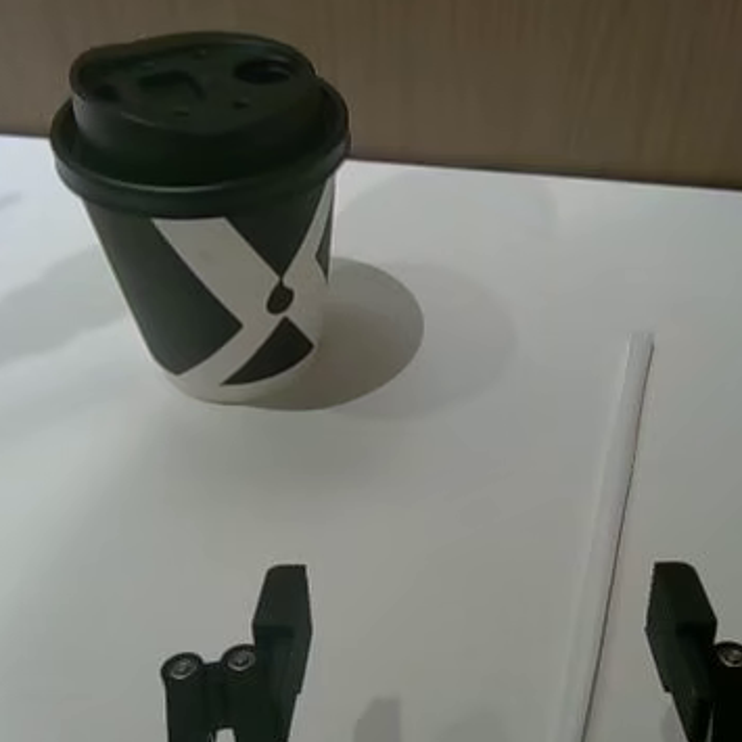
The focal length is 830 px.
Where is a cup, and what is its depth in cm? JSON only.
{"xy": [199, 145], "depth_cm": 22.5}
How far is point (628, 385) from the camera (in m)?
0.320
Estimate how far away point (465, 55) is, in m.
0.385
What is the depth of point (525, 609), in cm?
24.9
